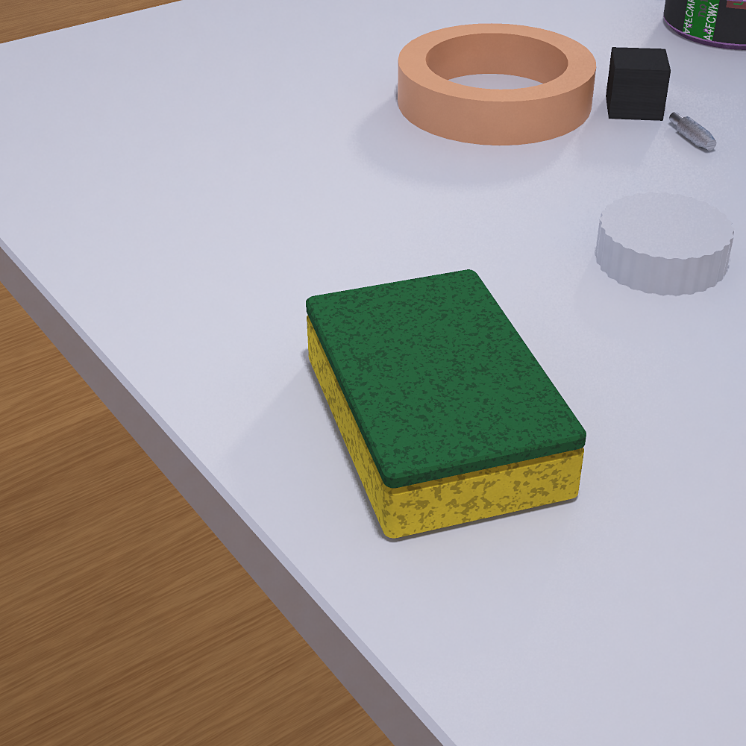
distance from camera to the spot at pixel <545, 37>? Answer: 64.2 cm.
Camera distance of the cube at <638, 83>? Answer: 60.1 cm.
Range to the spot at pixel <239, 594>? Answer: 133.8 cm.
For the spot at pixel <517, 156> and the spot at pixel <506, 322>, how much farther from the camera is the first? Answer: 16.5 cm.
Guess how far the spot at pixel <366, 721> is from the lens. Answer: 120.1 cm.
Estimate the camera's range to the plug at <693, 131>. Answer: 58.5 cm.
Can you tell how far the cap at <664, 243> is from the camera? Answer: 47.9 cm.
